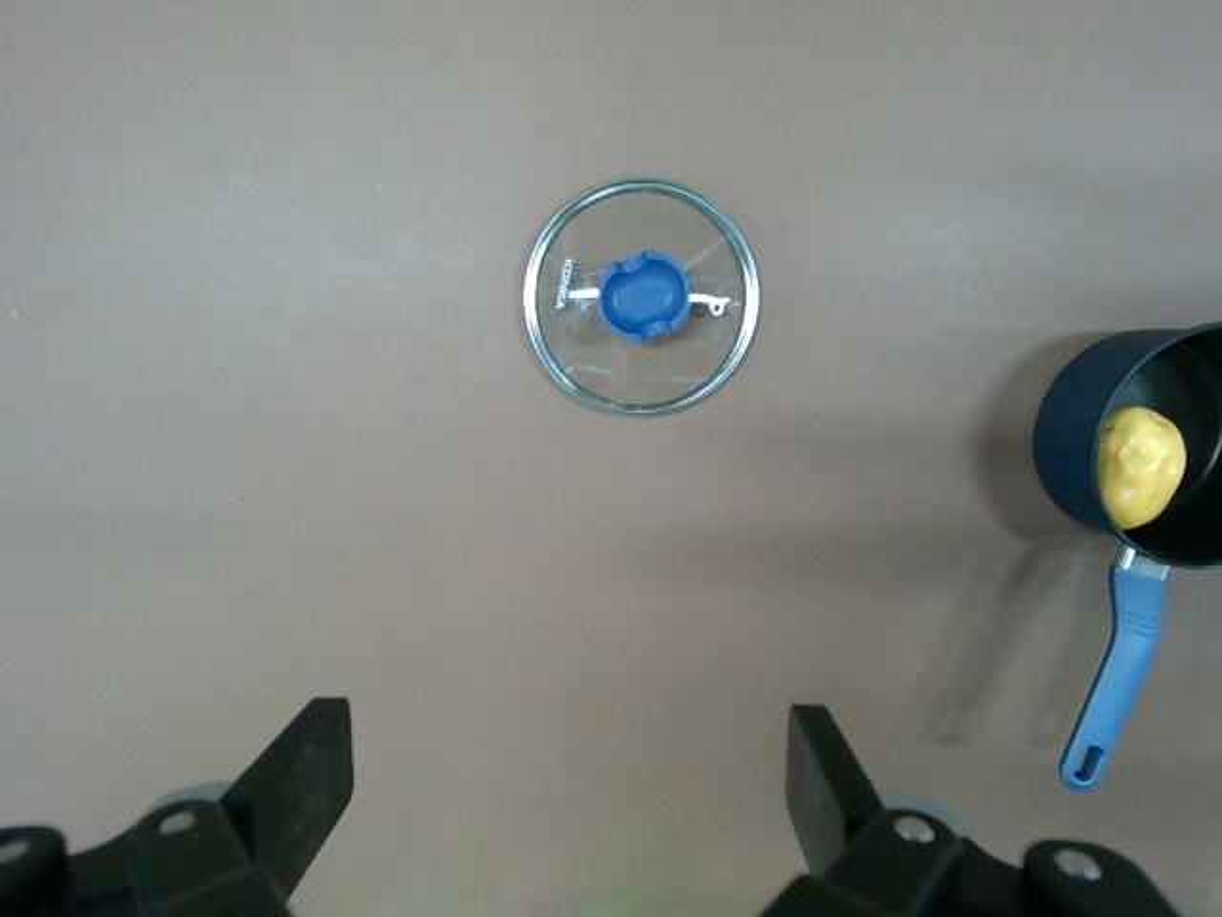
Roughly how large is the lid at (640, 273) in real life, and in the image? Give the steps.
True size ~ 17.1 cm
Opposite edges: (640, 180), (640, 413)
Size in the image = 413 - 180 = 233 px
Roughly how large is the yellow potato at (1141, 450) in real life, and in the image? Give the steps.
True size ~ 8.6 cm
Opposite edges: (1141, 407), (1141, 524)
Size in the image = 524 - 407 = 117 px
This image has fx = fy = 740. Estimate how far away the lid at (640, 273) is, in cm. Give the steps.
Distance = focal length * true size / size in the image = 740 * 17.1 / 233 = 54.3 cm
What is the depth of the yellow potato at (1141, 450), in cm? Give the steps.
Distance = focal length * true size / size in the image = 740 * 8.6 / 117 = 54.4 cm
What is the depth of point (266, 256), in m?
0.541
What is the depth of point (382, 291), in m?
0.547
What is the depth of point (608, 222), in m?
0.543
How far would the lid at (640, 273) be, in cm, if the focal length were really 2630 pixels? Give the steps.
Distance = focal length * true size / size in the image = 2630 * 17.1 / 233 = 193.0 cm
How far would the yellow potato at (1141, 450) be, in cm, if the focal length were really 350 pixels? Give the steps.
Distance = focal length * true size / size in the image = 350 * 8.6 / 117 = 25.7 cm
